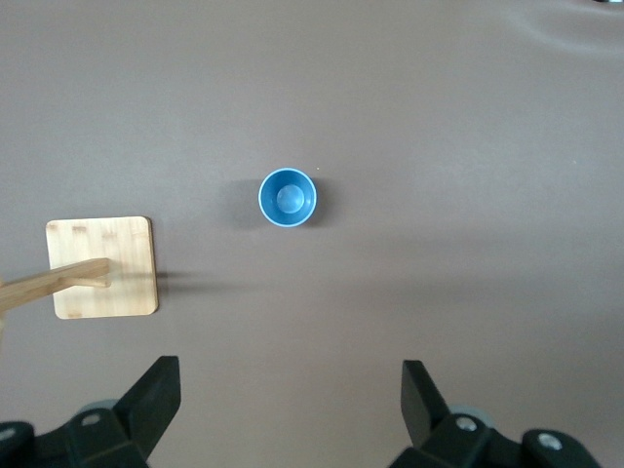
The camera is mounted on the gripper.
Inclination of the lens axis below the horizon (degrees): 85
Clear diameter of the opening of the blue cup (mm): 77
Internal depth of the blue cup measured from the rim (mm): 56
